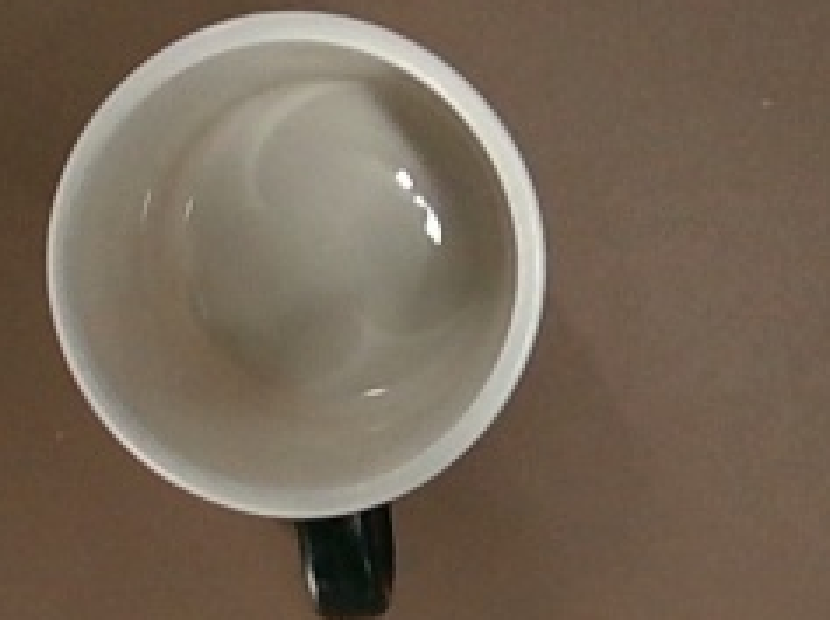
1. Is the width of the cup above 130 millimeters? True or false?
False.
